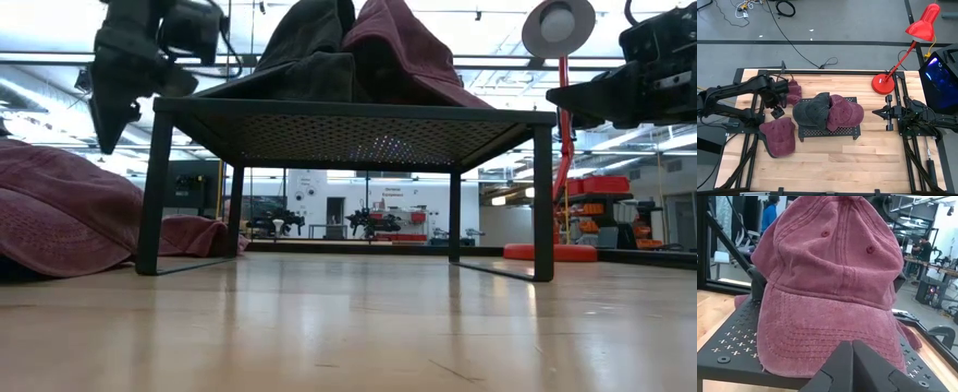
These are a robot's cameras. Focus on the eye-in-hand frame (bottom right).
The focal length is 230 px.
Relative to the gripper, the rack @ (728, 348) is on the left.
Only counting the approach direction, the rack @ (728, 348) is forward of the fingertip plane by 8 cm.
